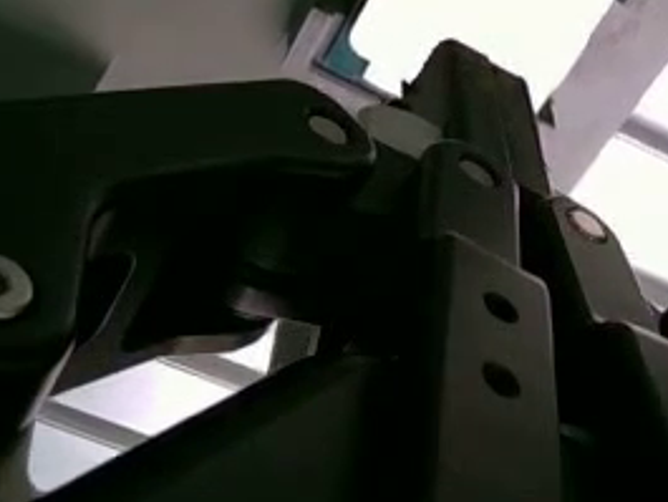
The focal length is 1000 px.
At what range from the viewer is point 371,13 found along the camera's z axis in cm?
19.6

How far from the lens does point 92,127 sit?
9.9 centimetres

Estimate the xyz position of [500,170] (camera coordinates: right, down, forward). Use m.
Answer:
(0.021, -0.010, 0.125)

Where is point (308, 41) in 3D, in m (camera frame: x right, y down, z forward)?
(-0.005, -0.043, 0.204)

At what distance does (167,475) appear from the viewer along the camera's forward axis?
73 mm

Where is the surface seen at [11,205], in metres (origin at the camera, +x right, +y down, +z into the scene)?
(-0.027, -0.004, 0.085)

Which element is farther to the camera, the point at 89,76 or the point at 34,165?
the point at 89,76

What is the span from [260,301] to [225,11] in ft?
0.392

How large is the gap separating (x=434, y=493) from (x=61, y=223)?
0.126ft

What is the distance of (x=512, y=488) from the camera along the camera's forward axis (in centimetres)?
7.5

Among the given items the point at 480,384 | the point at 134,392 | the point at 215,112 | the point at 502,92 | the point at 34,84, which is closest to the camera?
the point at 480,384

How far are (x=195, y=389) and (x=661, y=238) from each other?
0.447 feet

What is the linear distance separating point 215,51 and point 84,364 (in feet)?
0.437

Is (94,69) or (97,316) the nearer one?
(97,316)

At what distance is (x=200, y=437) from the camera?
0.078m

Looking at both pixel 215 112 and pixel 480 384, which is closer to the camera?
pixel 480 384

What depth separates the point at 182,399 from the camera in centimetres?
29.5

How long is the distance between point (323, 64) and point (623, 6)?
6.2 centimetres

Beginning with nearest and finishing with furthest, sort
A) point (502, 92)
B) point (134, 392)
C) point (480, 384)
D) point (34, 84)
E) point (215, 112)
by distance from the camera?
point (480, 384) → point (215, 112) → point (502, 92) → point (34, 84) → point (134, 392)

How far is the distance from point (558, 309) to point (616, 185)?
0.134 m

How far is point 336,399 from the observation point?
3.38 inches

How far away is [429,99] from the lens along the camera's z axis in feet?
0.498

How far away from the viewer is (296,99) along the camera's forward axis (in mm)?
118
